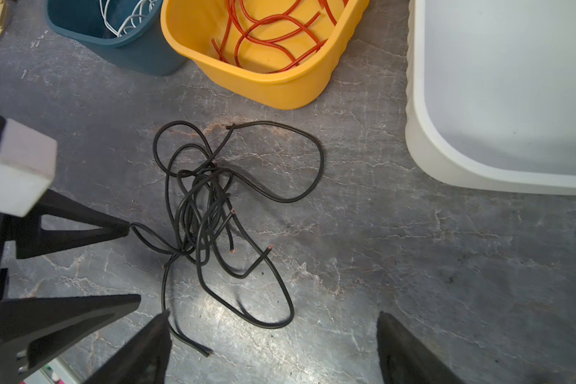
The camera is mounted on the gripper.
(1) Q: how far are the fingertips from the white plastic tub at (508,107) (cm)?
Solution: That's about 23.3 cm.
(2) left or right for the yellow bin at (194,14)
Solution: My answer: left.
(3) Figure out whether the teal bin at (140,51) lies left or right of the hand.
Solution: Left for the teal bin at (140,51).
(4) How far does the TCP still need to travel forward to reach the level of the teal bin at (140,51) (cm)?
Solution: I'd say 20.6 cm.
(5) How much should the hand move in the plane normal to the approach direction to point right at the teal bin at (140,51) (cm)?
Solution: The sideways and vertical offset from the gripper's axis to the teal bin at (140,51) is 12.7 cm left and 9.7 cm up.
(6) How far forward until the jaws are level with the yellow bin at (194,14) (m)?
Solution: I'd say 0.222 m.
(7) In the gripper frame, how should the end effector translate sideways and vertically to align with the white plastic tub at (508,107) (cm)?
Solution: The gripper should go 18.5 cm right and 5.9 cm up.
